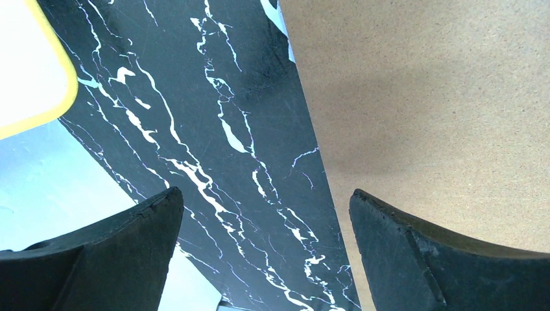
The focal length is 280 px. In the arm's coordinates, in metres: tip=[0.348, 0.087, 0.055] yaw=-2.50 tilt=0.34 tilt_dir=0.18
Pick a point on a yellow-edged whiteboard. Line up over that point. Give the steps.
Yellow-edged whiteboard: pixel (26, 58)
Where the gripper would land: (283, 151)
Error right in the image ≈ -0.126 m
Error up in the image ≈ 0.058 m
Image right, in the arm's axes = (cos(yaw), sin(yaw)) = (cos(-2.50), sin(-2.50)) = (-0.801, -0.598)
Image up, in the arm's axes = (-sin(yaw), cos(yaw)) = (0.598, -0.801)
Move = error right × image right + error up × image up = -0.126 × (-0.801, -0.598) + 0.058 × (0.598, -0.801) = (0.136, 0.029) m
Goal = tip + move = (0.348, 0.087) + (0.136, 0.029) = (0.484, 0.116) m
Length of the move = √(0.136² + 0.029²) = 0.139 m
Already lined up (within 0.02 m)? 0.139 ≥ 0.02, so no
